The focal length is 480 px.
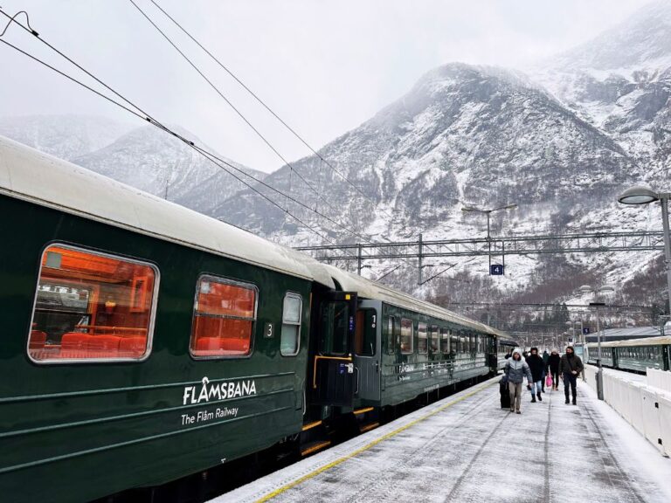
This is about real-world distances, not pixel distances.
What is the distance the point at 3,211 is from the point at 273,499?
3.34 meters

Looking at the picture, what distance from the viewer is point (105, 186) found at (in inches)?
161

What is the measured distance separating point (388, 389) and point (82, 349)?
6966 millimetres

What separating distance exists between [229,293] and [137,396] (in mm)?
1535

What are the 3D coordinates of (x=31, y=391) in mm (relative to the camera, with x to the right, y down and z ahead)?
(-1967, 909, 3094)

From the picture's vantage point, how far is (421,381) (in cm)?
1219

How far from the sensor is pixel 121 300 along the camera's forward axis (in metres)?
3.89

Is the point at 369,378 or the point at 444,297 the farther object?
the point at 444,297

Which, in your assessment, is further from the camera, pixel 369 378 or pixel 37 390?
pixel 369 378

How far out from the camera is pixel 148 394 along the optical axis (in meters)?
4.00

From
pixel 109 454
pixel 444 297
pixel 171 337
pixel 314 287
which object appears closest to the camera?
pixel 109 454

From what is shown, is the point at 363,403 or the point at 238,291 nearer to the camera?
the point at 238,291

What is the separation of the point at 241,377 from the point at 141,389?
1448 mm

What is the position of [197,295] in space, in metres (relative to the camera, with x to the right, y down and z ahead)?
(-1.35, 0.43, 4.67)

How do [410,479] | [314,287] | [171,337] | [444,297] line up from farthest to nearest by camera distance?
1. [444,297]
2. [314,287]
3. [410,479]
4. [171,337]

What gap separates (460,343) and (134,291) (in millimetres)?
15668

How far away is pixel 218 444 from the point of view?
191 inches

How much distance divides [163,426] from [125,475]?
489 millimetres

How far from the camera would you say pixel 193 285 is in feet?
15.1

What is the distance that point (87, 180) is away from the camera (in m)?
3.92

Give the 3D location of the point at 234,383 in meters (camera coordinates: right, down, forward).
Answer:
(-1.08, 1.42, 5.12)

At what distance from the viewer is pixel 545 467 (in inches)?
237

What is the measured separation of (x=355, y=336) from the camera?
8.13 meters
